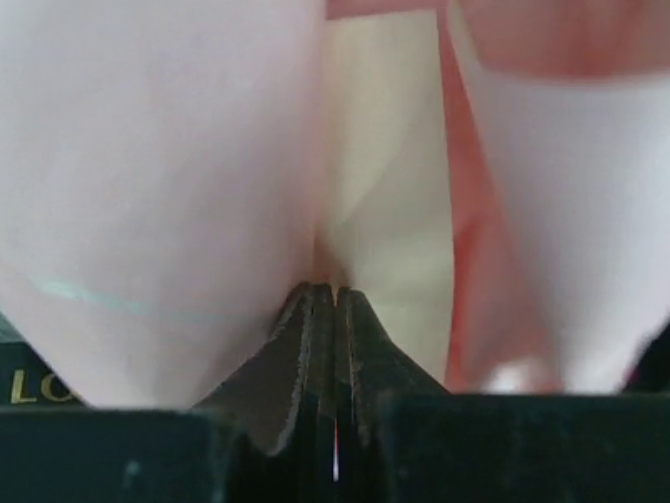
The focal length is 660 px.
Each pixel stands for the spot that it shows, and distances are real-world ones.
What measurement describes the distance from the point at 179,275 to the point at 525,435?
112mm

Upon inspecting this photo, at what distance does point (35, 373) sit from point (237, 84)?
0.113 m

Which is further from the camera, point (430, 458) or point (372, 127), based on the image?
point (372, 127)

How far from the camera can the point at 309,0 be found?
0.384 ft

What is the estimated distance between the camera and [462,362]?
0.155m

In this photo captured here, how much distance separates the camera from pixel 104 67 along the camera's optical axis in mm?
116

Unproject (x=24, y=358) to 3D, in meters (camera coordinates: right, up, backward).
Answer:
(-0.087, -0.030, -0.186)

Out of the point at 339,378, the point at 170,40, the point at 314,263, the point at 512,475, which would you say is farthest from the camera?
the point at 314,263

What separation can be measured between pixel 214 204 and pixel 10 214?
1.52 inches

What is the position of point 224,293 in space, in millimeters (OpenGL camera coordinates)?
(-24, -9, -141)

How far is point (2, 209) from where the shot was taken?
0.126 metres

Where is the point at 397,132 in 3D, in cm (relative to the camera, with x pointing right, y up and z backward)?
(1.3, 2.4, -13.2)

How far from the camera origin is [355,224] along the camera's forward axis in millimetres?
141

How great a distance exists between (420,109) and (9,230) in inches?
3.32

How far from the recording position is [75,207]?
0.413 ft

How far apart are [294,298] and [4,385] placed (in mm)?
99

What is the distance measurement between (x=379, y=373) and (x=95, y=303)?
0.071 meters

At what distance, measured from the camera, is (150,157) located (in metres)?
0.124

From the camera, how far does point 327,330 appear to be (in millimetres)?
116

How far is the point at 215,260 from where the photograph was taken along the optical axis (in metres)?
0.137

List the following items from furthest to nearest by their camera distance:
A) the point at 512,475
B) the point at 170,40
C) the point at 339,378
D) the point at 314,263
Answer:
1. the point at 314,263
2. the point at 170,40
3. the point at 339,378
4. the point at 512,475

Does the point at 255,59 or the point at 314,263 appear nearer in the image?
the point at 255,59

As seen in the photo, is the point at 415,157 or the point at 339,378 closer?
the point at 339,378
